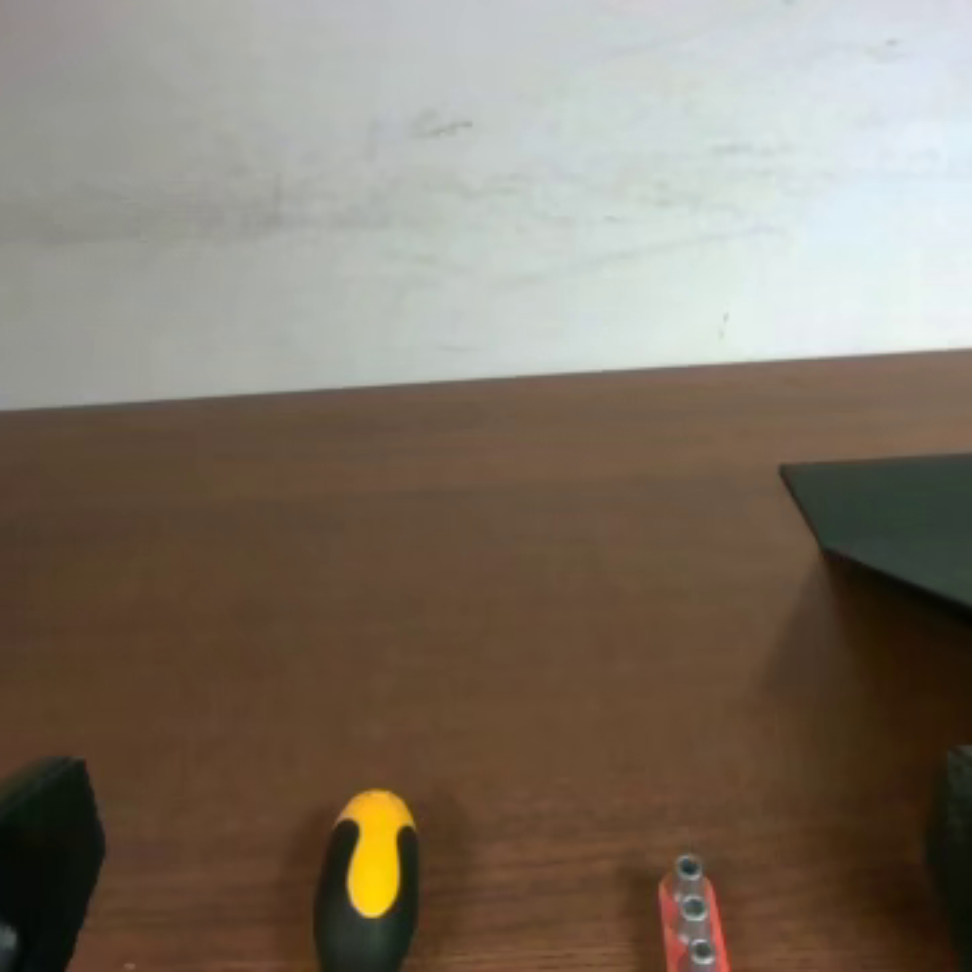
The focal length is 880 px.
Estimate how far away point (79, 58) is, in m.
0.51
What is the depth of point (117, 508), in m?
0.49
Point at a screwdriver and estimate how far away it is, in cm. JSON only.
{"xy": [368, 886], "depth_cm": 24.5}
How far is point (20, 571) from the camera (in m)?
0.44
